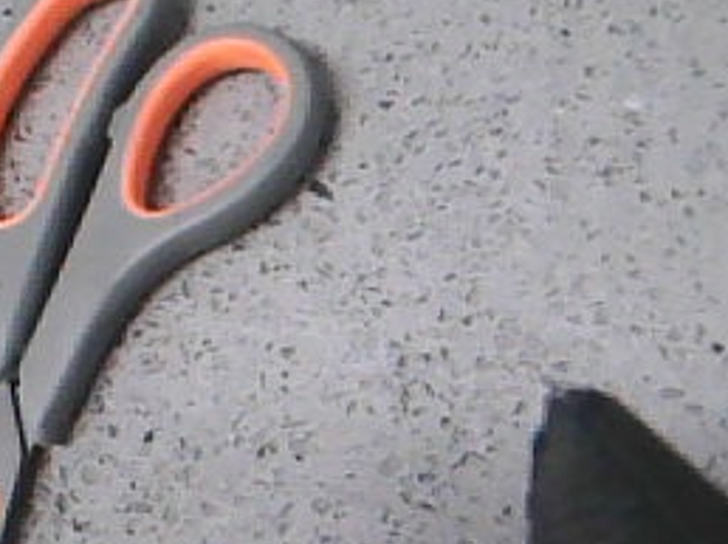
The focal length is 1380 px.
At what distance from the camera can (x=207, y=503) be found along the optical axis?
253 millimetres

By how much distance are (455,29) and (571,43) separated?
24 mm

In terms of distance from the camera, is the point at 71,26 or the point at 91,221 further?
the point at 71,26

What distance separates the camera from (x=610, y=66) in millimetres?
268

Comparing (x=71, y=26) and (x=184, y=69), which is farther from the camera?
(x=71, y=26)

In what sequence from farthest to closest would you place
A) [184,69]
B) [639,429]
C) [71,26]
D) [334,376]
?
[71,26] > [184,69] > [334,376] > [639,429]

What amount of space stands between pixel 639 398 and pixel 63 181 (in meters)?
0.117

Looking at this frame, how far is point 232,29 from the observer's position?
10.93 inches

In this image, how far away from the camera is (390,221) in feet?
0.874

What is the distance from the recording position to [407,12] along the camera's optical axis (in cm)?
28.3

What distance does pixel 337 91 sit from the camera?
28.0 centimetres

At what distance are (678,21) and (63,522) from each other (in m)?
0.150

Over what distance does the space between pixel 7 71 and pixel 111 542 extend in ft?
0.336

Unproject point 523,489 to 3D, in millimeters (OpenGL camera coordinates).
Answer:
(27, -36, -242)

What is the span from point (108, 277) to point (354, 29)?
0.073 m

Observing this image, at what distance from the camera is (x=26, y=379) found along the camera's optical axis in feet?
0.856

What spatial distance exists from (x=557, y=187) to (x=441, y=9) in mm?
48

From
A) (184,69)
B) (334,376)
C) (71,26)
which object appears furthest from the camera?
(71,26)

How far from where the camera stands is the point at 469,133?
269 mm

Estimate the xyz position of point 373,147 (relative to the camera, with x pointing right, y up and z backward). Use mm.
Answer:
(2, 25, -273)

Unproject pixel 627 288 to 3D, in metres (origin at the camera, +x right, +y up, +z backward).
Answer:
(0.046, -0.003, -0.251)

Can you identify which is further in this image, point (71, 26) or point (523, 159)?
point (71, 26)

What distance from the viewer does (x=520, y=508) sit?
0.241 m
